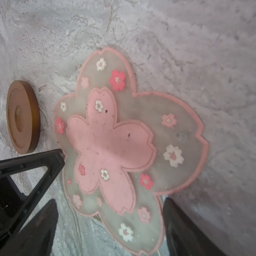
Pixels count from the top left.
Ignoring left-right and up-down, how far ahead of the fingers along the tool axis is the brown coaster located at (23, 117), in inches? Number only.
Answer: 5.8
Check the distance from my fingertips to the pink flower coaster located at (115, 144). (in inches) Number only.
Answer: 1.7
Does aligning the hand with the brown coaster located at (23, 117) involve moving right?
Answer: no
